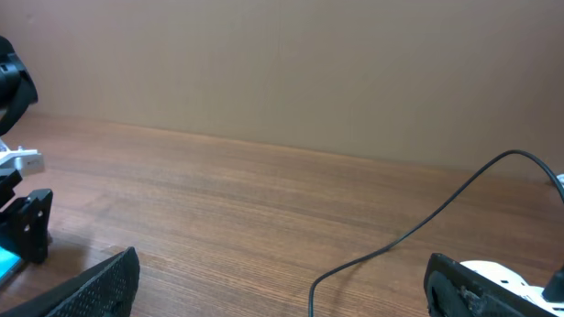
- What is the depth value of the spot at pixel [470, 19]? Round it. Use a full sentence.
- The distance from the camera to the spot at pixel [470, 19] is 47 centimetres.
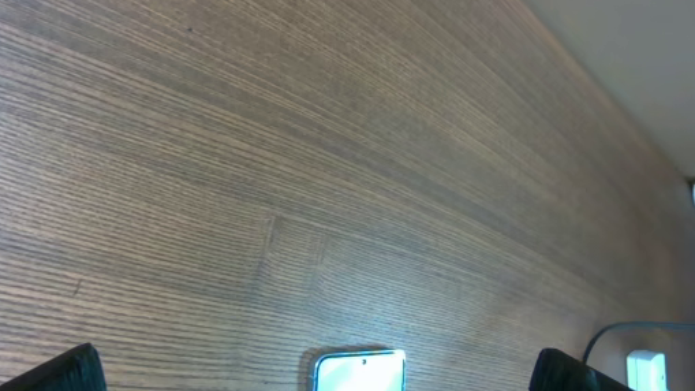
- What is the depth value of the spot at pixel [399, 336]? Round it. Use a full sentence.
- The distance from the camera to the spot at pixel [399, 336] is 29 centimetres.
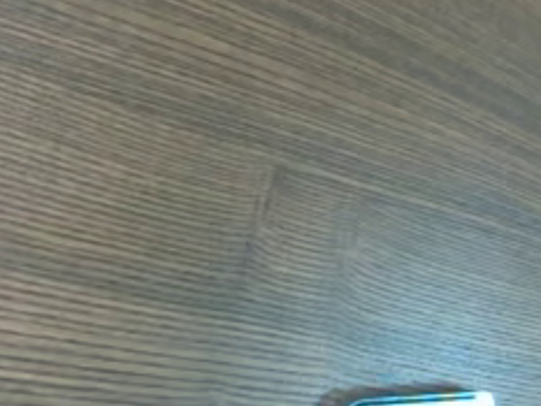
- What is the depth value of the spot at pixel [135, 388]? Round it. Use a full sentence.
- The distance from the camera to the spot at pixel [135, 388] is 22 centimetres.
